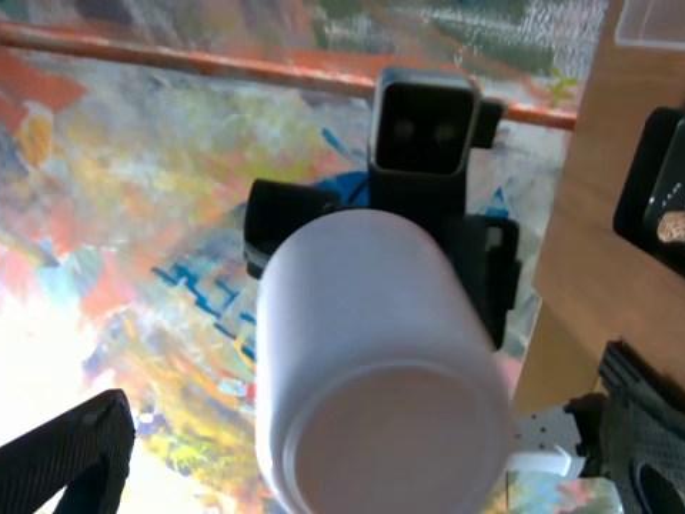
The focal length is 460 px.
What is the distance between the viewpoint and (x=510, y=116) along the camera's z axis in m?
0.94

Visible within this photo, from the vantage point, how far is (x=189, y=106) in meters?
0.95

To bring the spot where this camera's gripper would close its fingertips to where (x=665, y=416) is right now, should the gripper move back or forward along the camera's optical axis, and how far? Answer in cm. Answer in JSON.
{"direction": "back", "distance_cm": 2.1}

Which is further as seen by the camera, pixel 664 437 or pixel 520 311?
pixel 520 311

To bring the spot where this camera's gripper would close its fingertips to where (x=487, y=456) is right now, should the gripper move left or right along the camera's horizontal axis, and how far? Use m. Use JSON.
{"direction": "right", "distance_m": 0.027}

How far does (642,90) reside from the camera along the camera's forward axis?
2.317ft

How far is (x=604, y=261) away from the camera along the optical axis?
30.12 inches

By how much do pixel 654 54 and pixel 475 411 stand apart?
823 mm

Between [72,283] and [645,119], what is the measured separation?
120.7 centimetres

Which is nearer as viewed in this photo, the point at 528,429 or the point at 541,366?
the point at 528,429

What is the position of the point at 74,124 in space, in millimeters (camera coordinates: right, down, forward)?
(-549, -272, 974)

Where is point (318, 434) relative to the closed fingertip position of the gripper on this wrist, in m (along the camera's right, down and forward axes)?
(-0.010, 0.002, 0.001)

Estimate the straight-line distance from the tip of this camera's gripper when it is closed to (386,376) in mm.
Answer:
11

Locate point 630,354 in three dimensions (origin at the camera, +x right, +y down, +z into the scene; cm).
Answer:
(43.0, 14.6, 66.6)

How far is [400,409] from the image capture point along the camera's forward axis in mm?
96

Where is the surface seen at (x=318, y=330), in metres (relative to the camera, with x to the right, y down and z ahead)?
(-0.005, 0.016, 0.104)

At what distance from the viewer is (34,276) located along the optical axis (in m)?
1.10

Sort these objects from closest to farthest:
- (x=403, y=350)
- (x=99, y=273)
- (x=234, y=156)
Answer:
(x=403, y=350) < (x=234, y=156) < (x=99, y=273)

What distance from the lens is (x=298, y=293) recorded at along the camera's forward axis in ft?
0.41

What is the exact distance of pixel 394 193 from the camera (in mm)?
215

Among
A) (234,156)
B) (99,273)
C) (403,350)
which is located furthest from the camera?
(99,273)

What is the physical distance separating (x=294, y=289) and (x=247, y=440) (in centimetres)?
126.6

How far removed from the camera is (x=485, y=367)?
0.318 ft

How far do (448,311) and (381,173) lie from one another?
4.54 inches

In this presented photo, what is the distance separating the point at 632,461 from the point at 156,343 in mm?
1201

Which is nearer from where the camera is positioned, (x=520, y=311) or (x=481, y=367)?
(x=481, y=367)
